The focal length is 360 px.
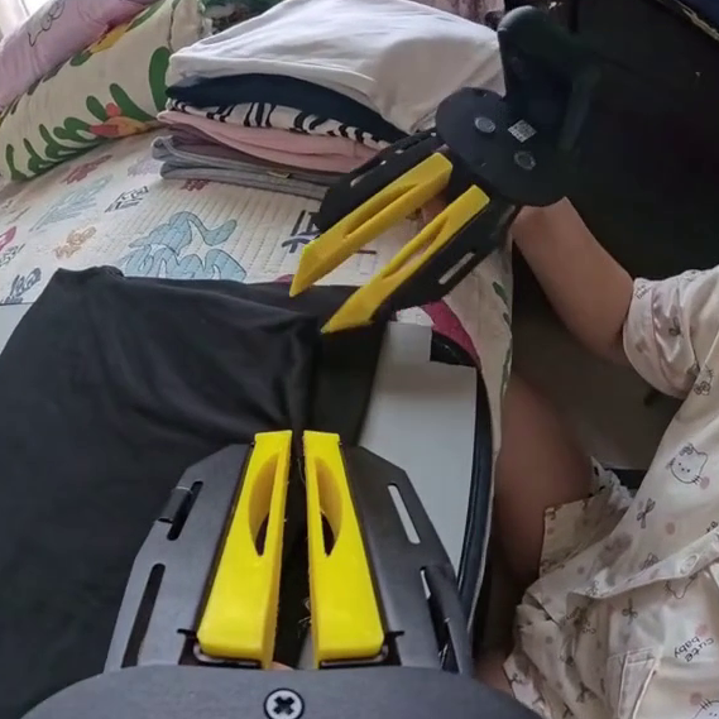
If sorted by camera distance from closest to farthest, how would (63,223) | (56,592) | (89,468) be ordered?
1. (56,592)
2. (89,468)
3. (63,223)

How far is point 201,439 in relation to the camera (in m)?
0.360

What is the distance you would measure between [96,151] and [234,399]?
1.598 m

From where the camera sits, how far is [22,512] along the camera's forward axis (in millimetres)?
277

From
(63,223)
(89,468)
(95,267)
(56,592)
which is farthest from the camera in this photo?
(63,223)

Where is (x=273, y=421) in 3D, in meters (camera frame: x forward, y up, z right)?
(0.373, -0.066, -0.092)

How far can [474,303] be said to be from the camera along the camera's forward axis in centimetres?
58.6

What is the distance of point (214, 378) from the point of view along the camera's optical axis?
1.333ft

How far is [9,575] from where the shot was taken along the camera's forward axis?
0.226m

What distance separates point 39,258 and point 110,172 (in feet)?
1.510

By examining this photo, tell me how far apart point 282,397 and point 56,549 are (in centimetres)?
32.1

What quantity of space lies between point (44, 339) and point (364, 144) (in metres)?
0.645

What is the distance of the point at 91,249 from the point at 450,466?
0.805 m

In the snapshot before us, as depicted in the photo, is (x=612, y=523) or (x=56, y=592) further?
(x=612, y=523)

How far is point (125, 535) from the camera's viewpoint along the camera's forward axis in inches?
11.22

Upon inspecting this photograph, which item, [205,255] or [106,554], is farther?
[205,255]

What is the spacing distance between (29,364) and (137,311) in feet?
0.695

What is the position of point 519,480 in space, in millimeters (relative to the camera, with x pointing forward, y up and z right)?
(847, -292, 424)

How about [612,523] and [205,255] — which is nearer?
[205,255]

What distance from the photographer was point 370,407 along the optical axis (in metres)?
0.390

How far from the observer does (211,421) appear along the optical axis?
1.223 feet

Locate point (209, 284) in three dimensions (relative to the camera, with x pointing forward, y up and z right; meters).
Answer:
(0.515, 0.121, -0.225)

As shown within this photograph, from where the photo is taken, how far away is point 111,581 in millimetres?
252
